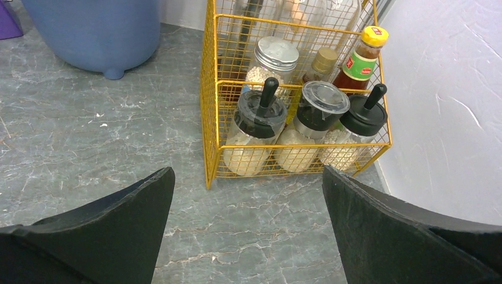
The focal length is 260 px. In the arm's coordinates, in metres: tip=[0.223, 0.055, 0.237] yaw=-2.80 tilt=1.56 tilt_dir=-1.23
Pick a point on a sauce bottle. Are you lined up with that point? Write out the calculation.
Sauce bottle: at (358, 68)
Spot straight below the gripper: (210, 266)
Offset right in the picture ~ 0.170 m
Offset up in the picture ~ 0.227 m
Picture right, in the arm's axes = (cos(yaw), sin(yaw)) = (cos(-2.80), sin(-2.80)) = (-0.942, -0.335)
Picture up, in the arm's axes = (-sin(yaw), cos(yaw)) = (0.335, -0.942)
Move = offset right * picture right + offset up * picture up = 0.170 * (-0.942, -0.335) + 0.227 * (0.335, -0.942) = (-0.084, -0.271) m
Target = tip + move = (0.223, 0.055) + (-0.084, -0.271) = (0.139, -0.216) m
Distance to move = sqrt((-0.084)**2 + (-0.271)**2) = 0.284 m
Lined up (within 0.02 m)? 0.284 >= 0.02, so no
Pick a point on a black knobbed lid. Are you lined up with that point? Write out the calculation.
Black knobbed lid: at (364, 118)
Spot straight below the gripper: (210, 266)
Offset right in the picture ~ 0.179 m
Offset up in the picture ~ 0.159 m
Picture right, in the arm's axes = (cos(yaw), sin(yaw)) = (cos(-2.80), sin(-2.80)) = (-0.942, -0.335)
Picture up, in the arm's axes = (-sin(yaw), cos(yaw)) = (0.335, -0.942)
Move = offset right * picture right + offset up * picture up = 0.179 * (-0.942, -0.335) + 0.159 * (0.335, -0.942) = (-0.115, -0.210) m
Target = tip + move = (0.223, 0.055) + (-0.115, -0.210) = (0.108, -0.155) m
Distance to move = sqrt((-0.115)**2 + (-0.210)**2) = 0.239 m
Lined up (within 0.02 m)? 0.239 >= 0.02, so no
